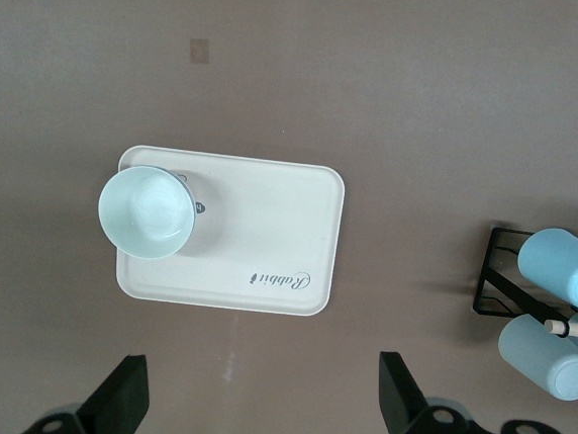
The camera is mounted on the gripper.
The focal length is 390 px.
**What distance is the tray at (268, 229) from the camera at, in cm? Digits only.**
55.1

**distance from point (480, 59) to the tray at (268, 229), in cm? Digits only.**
35.9

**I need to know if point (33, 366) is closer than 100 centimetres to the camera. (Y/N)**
Y.

